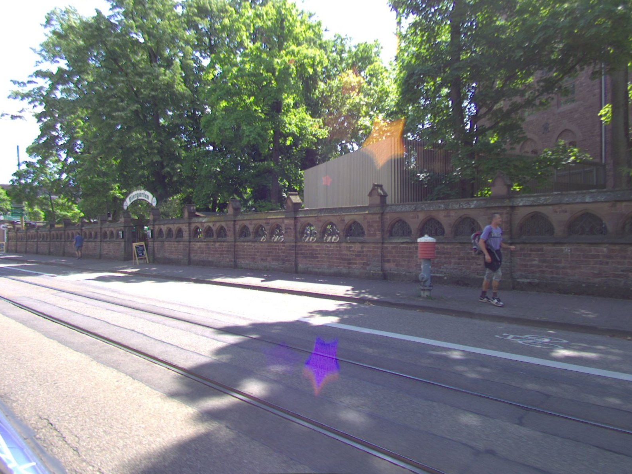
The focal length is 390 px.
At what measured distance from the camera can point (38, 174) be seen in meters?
36.8

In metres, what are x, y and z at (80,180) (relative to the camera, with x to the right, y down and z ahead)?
(-17.46, -4.09, 28.87)

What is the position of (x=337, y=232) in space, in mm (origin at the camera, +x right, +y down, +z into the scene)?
(696, -155, 12971)

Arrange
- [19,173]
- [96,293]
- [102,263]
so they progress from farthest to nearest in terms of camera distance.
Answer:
[19,173]
[102,263]
[96,293]

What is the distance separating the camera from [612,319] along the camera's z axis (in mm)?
6760

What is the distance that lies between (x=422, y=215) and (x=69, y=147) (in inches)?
1296

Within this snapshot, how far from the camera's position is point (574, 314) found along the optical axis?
7125 millimetres

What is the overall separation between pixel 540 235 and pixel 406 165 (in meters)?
5.26

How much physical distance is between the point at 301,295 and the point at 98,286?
6879 mm

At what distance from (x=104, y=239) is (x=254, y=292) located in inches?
739

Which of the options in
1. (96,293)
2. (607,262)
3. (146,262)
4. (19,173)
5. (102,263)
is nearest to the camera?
(607,262)

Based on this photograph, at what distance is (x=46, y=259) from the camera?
96.2 feet

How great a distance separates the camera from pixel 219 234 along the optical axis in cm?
1729

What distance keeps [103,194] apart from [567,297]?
3464 centimetres

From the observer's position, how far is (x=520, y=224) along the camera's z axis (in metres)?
9.46

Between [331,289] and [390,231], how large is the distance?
2.56 meters

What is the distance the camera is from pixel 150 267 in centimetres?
1934

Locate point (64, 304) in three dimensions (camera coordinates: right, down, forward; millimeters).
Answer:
(-5782, 1501, 8926)

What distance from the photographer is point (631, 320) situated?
21.9 feet

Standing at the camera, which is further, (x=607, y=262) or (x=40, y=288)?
(x=40, y=288)

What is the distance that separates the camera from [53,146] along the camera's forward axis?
109 feet

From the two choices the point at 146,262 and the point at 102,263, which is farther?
the point at 102,263

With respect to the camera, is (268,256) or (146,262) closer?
(268,256)
